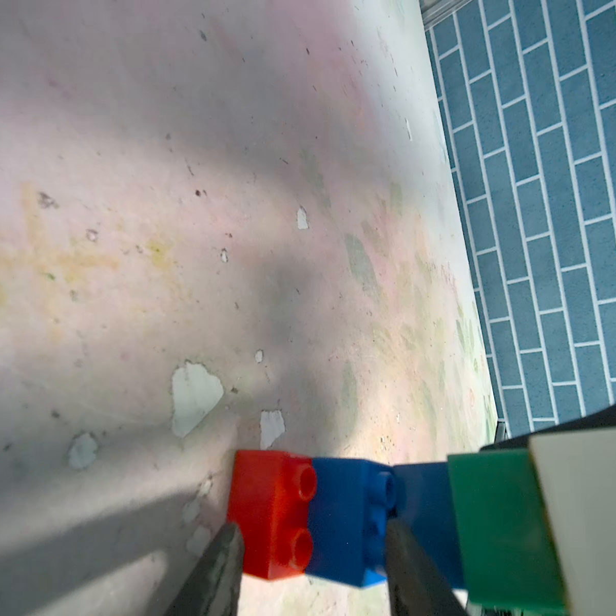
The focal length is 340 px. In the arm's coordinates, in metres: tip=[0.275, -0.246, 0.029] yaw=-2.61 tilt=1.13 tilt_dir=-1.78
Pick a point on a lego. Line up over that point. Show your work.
Lego: at (497, 522)
Where the gripper would land: (312, 525)
Gap right in the picture ≈ 0.008 m
Gap up in the picture ≈ 0.005 m
Picture right, in the arm's axes = (cos(yaw), sin(yaw)) = (cos(-2.61), sin(-2.61)) = (-0.862, -0.507)
Picture up, in the arm's axes = (-sin(yaw), cos(yaw)) = (0.507, -0.862)
Move = gap right × picture right + gap up × picture up = 0.008 × (-0.862, -0.507) + 0.005 × (0.507, -0.862) = (-0.004, -0.008) m
New position = tip + move = (0.275, -0.246) + (-0.004, -0.008) = (0.271, -0.254) m
Distance to move = √((-0.004)² + (-0.008)²) = 0.009 m
Lined up already (within 0.02 m)? 0.009 < 0.02, so yes
